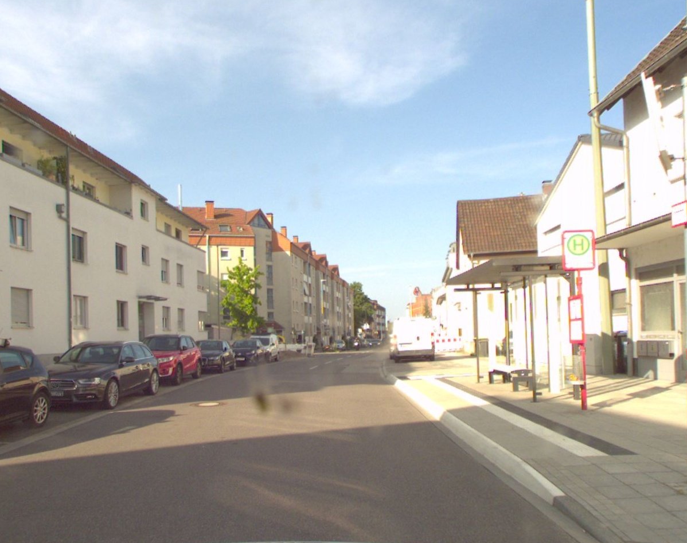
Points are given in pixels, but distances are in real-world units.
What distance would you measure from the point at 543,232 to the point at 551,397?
12748 millimetres

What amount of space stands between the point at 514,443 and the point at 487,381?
7646 mm

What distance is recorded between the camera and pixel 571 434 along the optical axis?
7.17 metres

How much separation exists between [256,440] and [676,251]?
9.62 meters

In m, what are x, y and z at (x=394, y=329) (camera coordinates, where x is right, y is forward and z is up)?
(2.38, 28.69, -3.01)

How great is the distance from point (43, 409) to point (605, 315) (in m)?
12.8

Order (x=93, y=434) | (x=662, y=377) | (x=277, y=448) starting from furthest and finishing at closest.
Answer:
(x=662, y=377)
(x=93, y=434)
(x=277, y=448)

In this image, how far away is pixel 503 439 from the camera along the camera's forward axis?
7.07 m

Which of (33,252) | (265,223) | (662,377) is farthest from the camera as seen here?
(265,223)

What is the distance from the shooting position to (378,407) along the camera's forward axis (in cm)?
1117

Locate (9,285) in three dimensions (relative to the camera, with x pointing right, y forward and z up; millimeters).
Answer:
(-11332, 17591, -452)

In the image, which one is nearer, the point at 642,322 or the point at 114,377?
the point at 114,377

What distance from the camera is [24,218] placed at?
752 inches

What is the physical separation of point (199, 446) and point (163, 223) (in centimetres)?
2984

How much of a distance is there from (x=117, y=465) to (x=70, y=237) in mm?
17972

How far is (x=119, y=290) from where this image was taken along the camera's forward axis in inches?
1008

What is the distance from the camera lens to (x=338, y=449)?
703cm

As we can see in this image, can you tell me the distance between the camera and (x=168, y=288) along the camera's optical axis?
104 feet

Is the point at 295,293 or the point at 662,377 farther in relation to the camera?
the point at 295,293

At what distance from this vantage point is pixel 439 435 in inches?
321

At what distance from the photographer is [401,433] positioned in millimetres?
8401

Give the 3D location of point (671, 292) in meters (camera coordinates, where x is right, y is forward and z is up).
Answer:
(6.73, 12.61, -0.50)

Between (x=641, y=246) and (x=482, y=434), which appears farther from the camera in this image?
(x=641, y=246)
